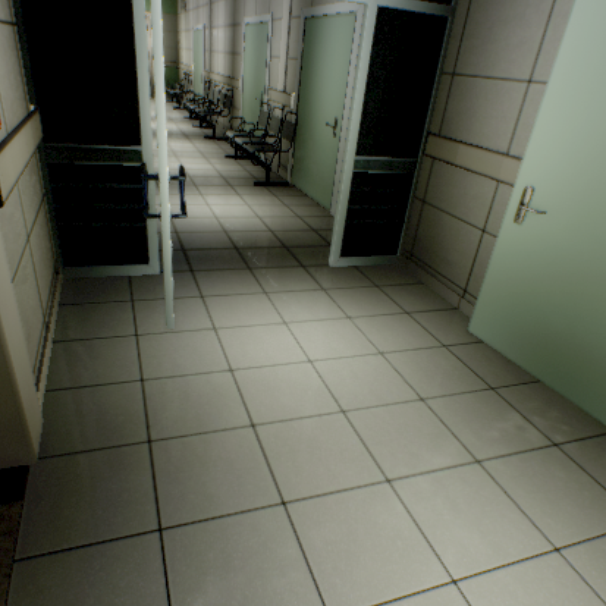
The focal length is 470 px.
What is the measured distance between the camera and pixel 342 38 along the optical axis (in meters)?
5.48

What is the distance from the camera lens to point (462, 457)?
227cm

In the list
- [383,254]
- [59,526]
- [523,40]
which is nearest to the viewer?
[59,526]

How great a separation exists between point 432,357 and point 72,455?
2195mm

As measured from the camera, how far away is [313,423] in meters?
2.38

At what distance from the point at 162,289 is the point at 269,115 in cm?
530

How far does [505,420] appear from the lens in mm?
2577

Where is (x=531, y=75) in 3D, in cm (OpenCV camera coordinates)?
(144, -142, 314)

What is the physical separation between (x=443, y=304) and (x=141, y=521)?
2909 mm

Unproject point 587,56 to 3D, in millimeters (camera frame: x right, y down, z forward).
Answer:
(1454, -1247, 2553)

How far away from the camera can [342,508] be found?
1911 millimetres

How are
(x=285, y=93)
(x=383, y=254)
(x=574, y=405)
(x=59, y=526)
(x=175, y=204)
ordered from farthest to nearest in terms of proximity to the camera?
(x=285, y=93), (x=175, y=204), (x=383, y=254), (x=574, y=405), (x=59, y=526)

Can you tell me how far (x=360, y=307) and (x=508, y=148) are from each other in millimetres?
1483

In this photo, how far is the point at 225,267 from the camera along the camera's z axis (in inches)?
162

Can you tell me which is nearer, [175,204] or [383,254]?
[383,254]

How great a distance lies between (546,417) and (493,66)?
241 centimetres

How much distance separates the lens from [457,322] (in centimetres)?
362

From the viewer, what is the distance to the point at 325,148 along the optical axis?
6.09m

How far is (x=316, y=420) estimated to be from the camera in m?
2.40

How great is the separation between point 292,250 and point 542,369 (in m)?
2.55

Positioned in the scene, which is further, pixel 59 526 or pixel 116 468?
pixel 116 468

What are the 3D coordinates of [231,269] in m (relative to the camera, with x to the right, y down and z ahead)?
(-0.63, -0.28, 4.10)
